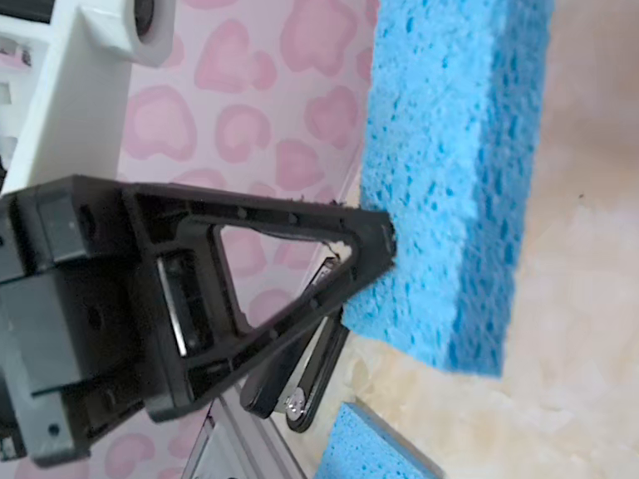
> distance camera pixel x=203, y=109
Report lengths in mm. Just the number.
576
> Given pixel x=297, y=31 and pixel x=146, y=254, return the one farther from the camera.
pixel x=297, y=31
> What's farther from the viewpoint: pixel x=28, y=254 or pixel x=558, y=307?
pixel x=558, y=307
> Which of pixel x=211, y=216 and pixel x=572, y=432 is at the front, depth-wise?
pixel x=211, y=216
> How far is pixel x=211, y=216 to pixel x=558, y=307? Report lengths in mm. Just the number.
239
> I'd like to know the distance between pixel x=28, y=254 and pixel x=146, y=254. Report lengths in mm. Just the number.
29
